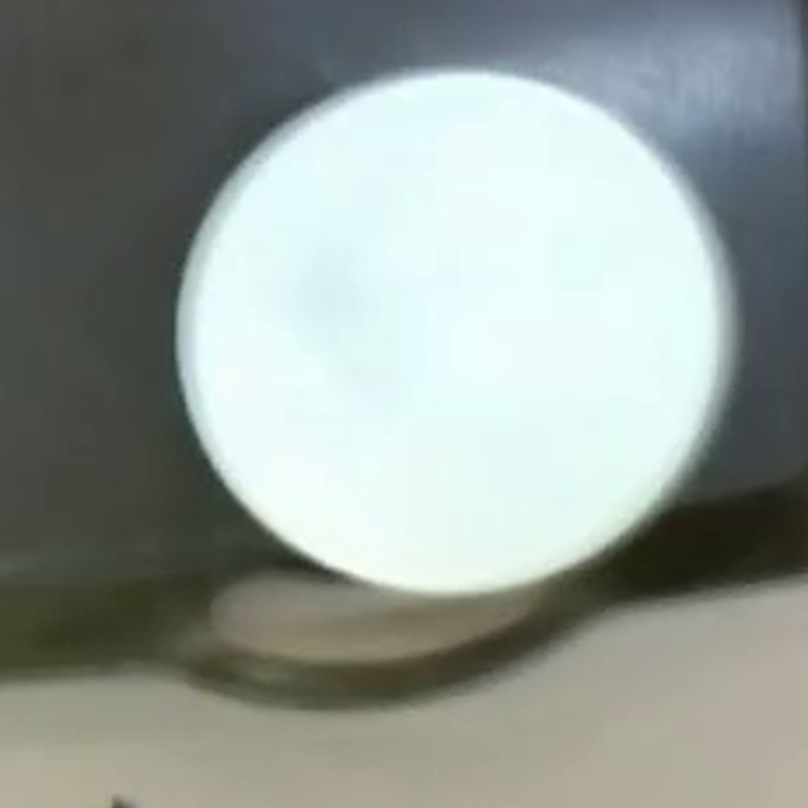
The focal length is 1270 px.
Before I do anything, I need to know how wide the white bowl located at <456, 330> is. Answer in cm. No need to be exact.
12

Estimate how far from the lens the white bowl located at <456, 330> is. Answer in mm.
259

